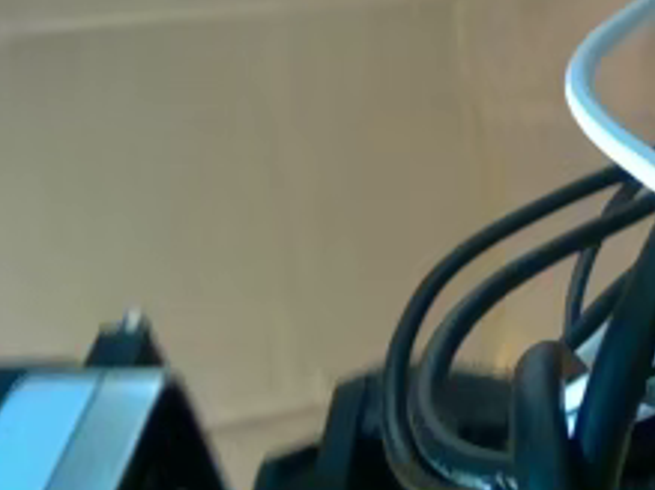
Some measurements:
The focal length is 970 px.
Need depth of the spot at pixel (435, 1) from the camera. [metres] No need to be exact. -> 0.94
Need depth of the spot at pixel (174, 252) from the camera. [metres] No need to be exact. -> 0.94
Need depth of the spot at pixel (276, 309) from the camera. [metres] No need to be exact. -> 0.96
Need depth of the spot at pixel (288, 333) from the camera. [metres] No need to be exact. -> 0.96
